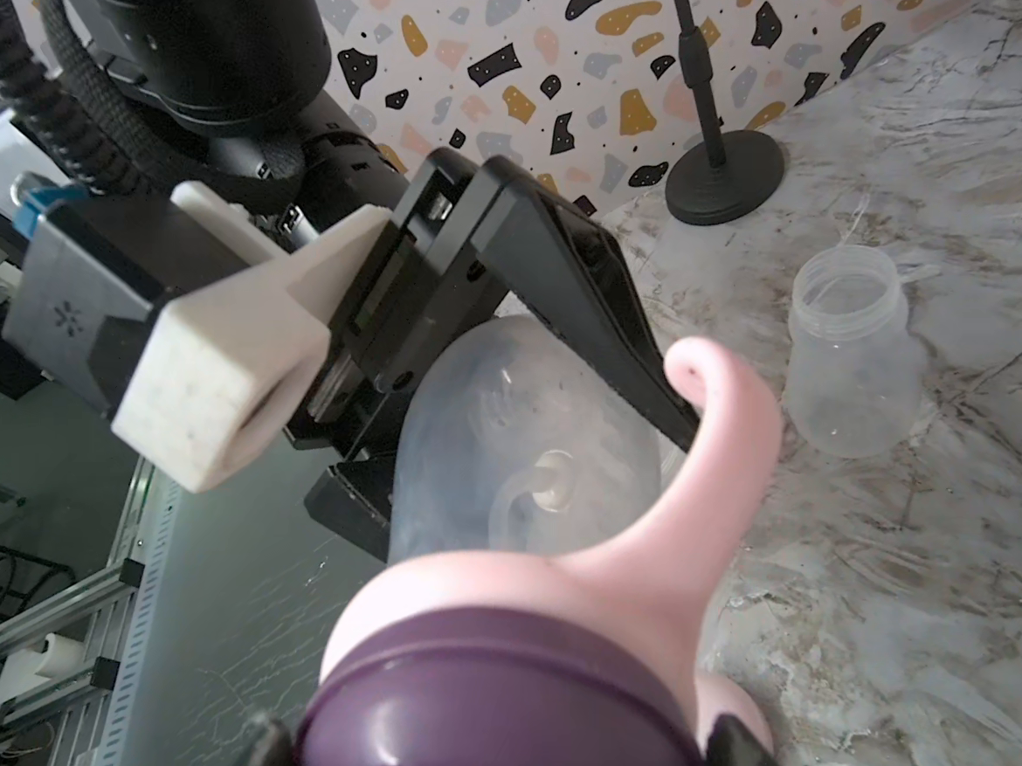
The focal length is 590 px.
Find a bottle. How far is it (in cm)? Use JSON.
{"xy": [856, 358], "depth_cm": 33.4}
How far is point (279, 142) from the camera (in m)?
0.183
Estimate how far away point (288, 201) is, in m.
0.184
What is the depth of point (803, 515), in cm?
40.8
